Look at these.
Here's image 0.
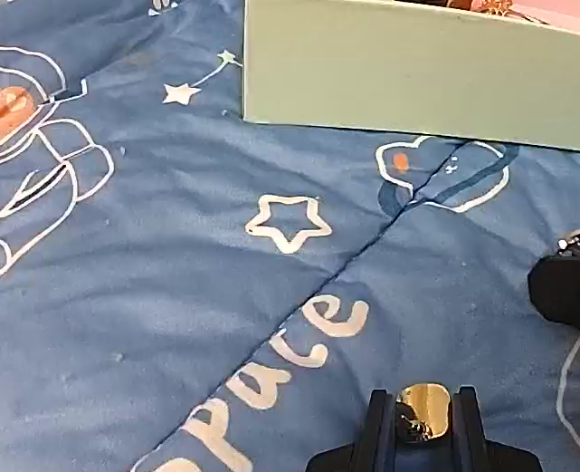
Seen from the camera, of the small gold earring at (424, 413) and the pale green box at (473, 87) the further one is the pale green box.
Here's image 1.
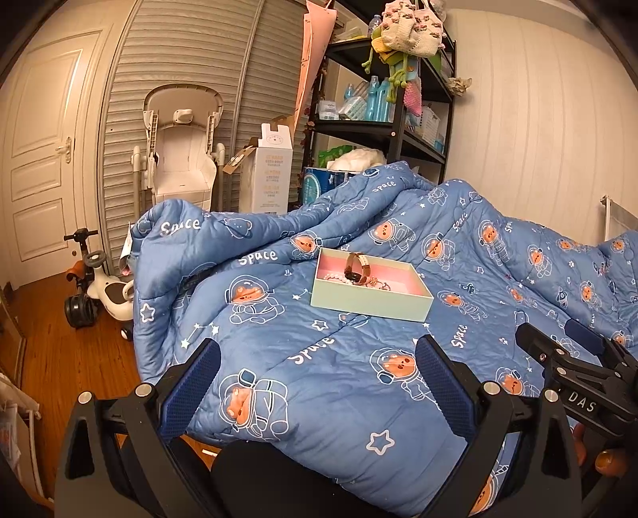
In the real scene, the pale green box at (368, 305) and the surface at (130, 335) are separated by 115 centimeters, point to point.
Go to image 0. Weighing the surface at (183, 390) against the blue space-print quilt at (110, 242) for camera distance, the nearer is the surface at (183, 390).
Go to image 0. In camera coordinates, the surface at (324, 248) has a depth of 15 centimeters.
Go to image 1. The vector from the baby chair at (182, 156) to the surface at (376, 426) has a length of 149 centimeters.
